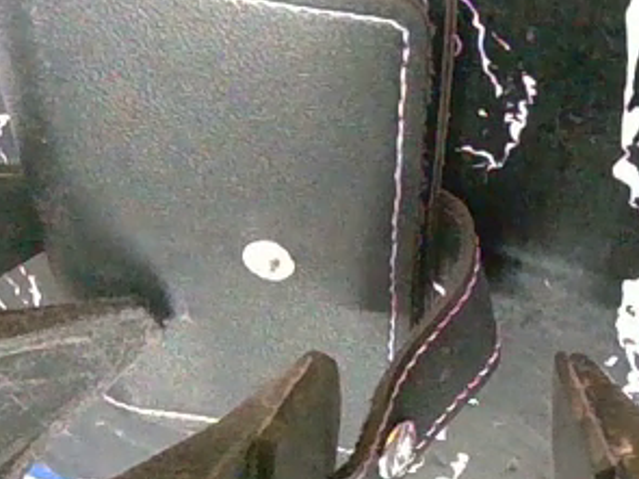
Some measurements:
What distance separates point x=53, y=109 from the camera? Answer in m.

I'd estimate 0.158 metres.

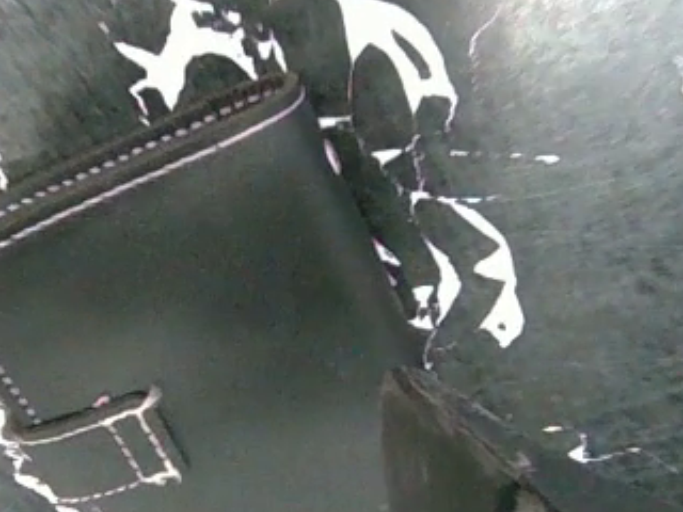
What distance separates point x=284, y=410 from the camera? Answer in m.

I'd estimate 0.175 metres.

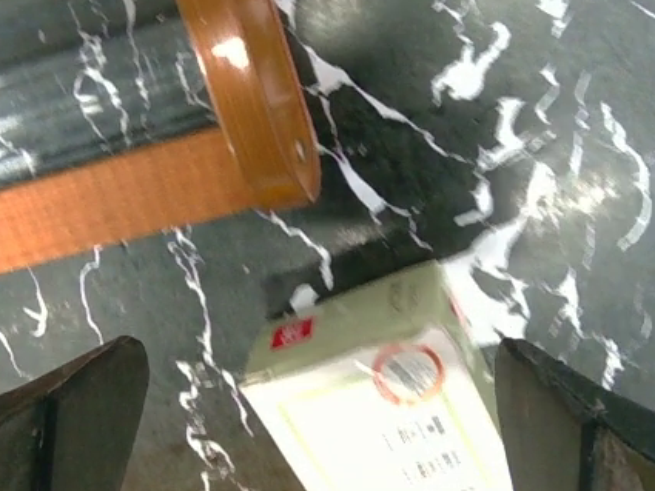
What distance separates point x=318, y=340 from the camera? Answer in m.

I'd estimate 0.173 metres.

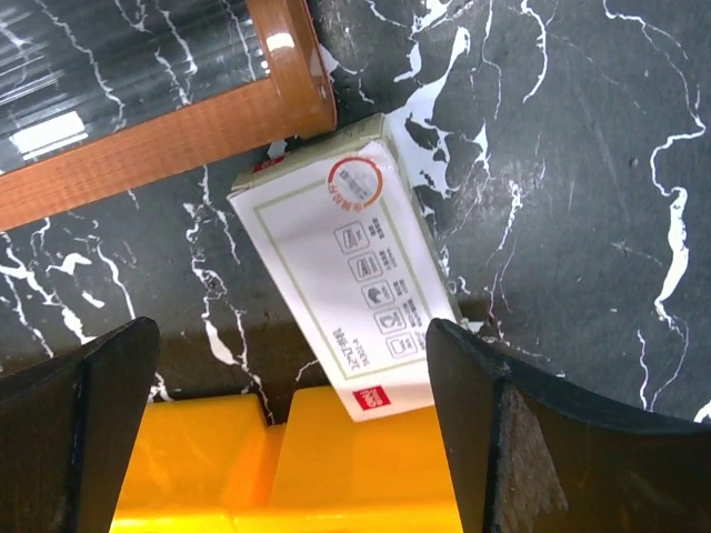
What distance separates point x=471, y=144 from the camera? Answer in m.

I'd estimate 0.182 metres.

